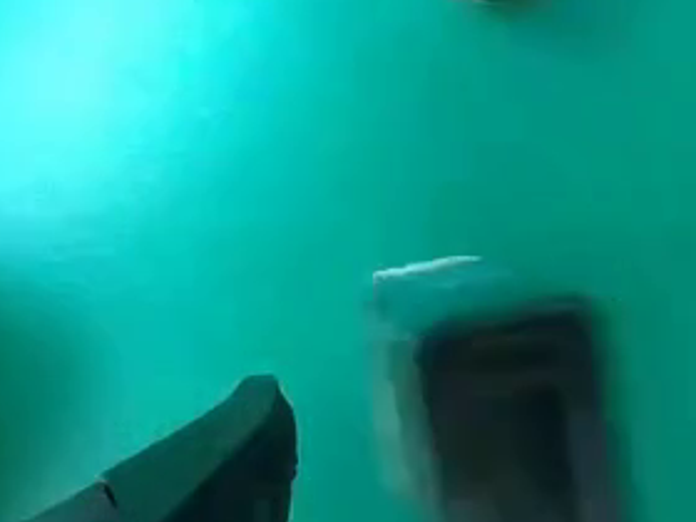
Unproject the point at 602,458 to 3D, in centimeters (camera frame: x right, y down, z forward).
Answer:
(3.9, 3.0, 11.8)

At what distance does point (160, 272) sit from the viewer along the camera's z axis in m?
0.196

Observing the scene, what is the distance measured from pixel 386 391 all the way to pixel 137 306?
0.207 feet

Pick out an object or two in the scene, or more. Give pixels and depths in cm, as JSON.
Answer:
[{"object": "green table mat", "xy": [85, 48], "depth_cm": 19.1}, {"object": "dark grey boxy tin", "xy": [505, 476], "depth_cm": 11.5}]

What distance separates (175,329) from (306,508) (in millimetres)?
55

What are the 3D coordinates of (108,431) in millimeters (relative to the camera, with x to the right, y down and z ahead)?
(-57, 41, 199)

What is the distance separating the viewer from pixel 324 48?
19.3 cm

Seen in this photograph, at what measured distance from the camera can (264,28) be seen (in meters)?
0.192

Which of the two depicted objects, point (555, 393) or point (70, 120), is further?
point (70, 120)

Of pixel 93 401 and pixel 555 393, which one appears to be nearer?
pixel 555 393

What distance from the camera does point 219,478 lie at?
7.8cm

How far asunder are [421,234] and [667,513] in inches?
3.99

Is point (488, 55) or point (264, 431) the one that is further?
point (488, 55)

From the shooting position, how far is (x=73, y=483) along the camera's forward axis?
0.200 metres

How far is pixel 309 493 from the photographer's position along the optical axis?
203 millimetres

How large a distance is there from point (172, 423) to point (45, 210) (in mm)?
58

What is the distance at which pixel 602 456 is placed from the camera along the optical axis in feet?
0.386

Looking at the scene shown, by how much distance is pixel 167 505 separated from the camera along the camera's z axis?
0.232ft
